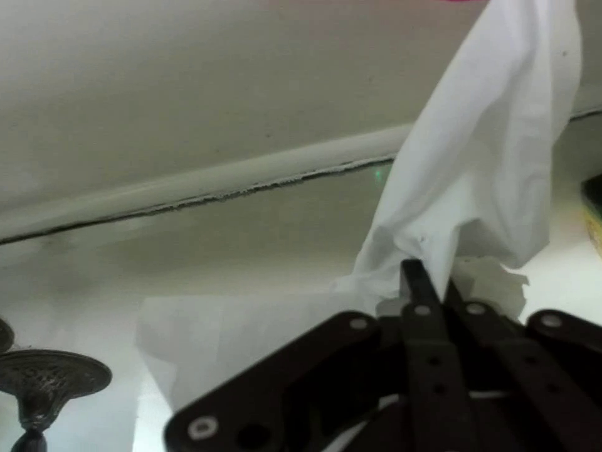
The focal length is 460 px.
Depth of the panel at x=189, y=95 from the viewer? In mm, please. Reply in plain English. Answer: From where the picture was taken, the panel at x=189, y=95 is about 211 millimeters away.
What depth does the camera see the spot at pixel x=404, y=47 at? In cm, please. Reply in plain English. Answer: The spot at pixel x=404, y=47 sits 19.8 centimeters from the camera.
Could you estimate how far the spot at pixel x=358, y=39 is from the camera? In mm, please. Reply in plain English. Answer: From the lens, the spot at pixel x=358, y=39 is about 195 millimeters away.
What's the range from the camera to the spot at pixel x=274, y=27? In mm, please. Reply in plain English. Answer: Along the camera's viewing axis, the spot at pixel x=274, y=27 is 190 millimeters out.
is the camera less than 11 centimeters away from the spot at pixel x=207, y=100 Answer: no
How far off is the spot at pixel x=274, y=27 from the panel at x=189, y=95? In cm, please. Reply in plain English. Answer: The distance separating the panel at x=189, y=95 and the spot at pixel x=274, y=27 is roughly 5.0 centimeters.
